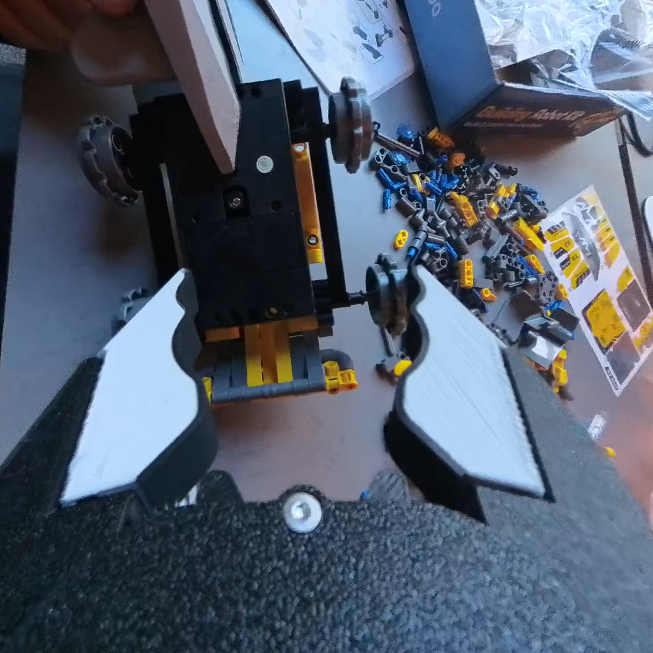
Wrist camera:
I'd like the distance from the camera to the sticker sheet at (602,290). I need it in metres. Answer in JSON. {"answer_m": 0.367}
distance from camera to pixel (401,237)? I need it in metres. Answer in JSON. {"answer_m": 0.252}
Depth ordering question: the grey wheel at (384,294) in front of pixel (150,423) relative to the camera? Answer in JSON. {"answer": false}
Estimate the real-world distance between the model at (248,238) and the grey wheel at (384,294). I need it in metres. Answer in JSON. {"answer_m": 0.066}
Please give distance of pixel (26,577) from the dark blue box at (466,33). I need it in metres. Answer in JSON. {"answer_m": 0.344}
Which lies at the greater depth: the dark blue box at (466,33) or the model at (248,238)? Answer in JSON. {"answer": "dark blue box"}
